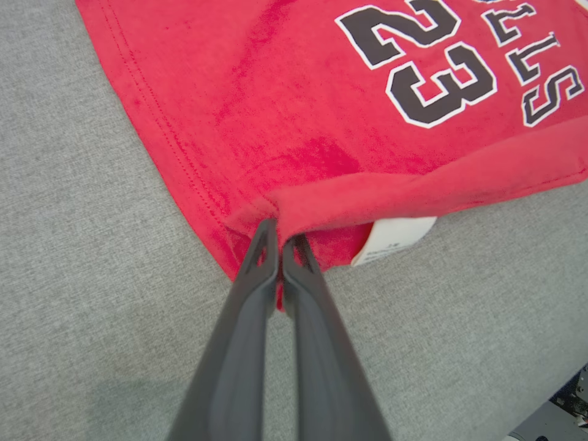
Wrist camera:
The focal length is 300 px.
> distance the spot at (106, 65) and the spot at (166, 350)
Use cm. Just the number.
15.9
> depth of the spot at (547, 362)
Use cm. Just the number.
19.4
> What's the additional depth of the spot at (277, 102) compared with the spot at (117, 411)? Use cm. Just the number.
4.1
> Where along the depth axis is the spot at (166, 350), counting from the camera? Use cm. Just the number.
13.8
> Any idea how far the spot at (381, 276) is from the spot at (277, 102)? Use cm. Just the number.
11.5
